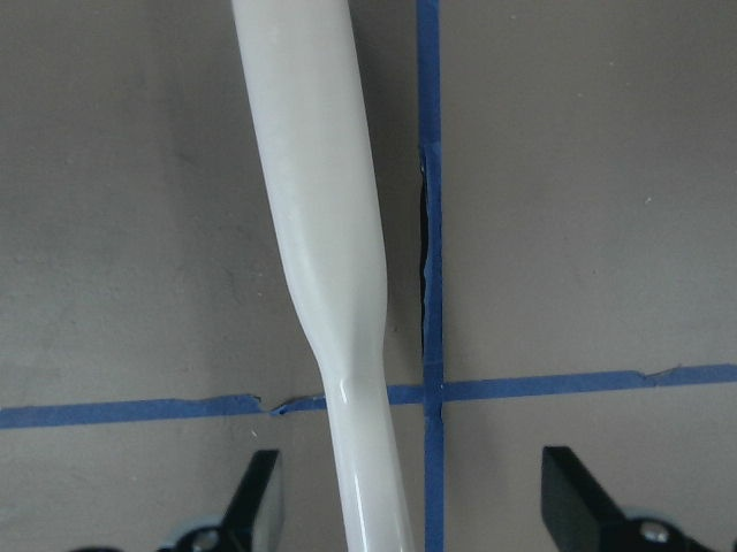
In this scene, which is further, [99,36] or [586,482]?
[99,36]

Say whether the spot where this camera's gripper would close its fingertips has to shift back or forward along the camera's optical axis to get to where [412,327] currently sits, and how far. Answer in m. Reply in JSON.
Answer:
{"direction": "forward", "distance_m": 0.092}

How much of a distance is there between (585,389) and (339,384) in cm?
14.0

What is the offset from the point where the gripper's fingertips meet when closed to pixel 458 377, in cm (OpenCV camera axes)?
(3.0, -0.9, 9.9)

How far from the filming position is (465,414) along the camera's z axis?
0.860 ft

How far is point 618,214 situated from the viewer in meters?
0.253

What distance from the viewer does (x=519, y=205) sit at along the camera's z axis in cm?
24.7

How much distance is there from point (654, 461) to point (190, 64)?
0.971ft

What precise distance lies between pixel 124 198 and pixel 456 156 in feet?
0.482

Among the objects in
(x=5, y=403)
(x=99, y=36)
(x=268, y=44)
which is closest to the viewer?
(x=268, y=44)

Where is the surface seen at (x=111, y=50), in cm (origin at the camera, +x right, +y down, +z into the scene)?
(-11.0, -9.2, 22.0)

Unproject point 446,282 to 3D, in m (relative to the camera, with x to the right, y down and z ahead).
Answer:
(0.033, 0.005, 0.250)

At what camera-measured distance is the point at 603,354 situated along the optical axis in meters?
0.264

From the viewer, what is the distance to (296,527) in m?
0.264

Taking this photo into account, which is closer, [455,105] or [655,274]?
[455,105]

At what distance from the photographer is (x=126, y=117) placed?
0.225 m

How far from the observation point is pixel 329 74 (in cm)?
18.0

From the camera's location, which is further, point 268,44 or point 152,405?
point 152,405

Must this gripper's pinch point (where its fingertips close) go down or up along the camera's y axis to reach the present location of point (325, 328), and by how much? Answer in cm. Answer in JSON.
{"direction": "up", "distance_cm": 4.0}

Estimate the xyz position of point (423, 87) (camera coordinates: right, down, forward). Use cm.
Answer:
(2.1, -8.1, 23.3)

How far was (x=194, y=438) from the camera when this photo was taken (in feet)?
0.825

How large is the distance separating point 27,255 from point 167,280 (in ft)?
0.197

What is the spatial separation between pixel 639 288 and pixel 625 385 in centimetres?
5.0

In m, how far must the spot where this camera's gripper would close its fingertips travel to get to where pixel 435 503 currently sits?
0.124

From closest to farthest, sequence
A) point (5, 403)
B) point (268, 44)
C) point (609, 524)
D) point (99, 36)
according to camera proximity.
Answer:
point (609, 524) < point (268, 44) < point (99, 36) < point (5, 403)

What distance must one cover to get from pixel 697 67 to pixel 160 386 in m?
0.288

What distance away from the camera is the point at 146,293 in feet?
0.782
